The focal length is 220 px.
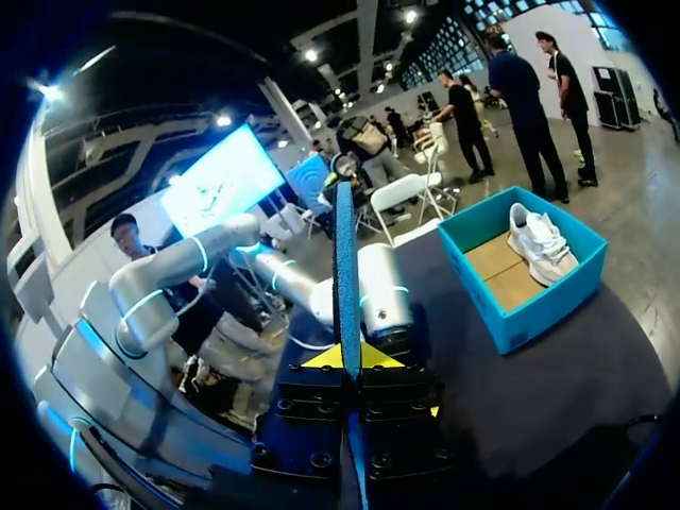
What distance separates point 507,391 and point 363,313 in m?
0.34

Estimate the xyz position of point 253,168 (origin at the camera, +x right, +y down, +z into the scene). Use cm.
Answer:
(-83.5, -76.7, 160.3)

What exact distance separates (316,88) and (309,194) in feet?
14.12

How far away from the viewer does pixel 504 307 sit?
430 millimetres

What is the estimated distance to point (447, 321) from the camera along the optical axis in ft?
1.65

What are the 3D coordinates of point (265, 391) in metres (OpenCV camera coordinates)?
(-0.816, 1.191, 1.676)

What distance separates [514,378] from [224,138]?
2.14m

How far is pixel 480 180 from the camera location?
8.590ft

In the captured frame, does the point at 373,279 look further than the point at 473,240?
No

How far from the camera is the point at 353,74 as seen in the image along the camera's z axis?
4784mm

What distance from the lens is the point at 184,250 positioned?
424 millimetres

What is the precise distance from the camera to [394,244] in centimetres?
163.1

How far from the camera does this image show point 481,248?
614mm

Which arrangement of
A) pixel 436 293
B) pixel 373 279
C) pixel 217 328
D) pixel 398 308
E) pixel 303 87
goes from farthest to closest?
pixel 303 87 → pixel 217 328 → pixel 436 293 → pixel 373 279 → pixel 398 308

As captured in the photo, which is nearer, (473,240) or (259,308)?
(473,240)

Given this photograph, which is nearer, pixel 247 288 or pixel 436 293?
pixel 436 293

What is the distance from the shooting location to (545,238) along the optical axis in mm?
370

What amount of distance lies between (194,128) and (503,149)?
6.81 m

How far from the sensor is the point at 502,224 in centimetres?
58.8

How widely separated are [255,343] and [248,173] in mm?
1413

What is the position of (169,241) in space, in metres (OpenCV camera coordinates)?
(-2.336, -0.246, 2.105)

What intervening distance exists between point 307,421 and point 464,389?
1.375 ft

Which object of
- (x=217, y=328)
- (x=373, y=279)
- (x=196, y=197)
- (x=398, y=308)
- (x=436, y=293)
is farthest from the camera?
(x=196, y=197)
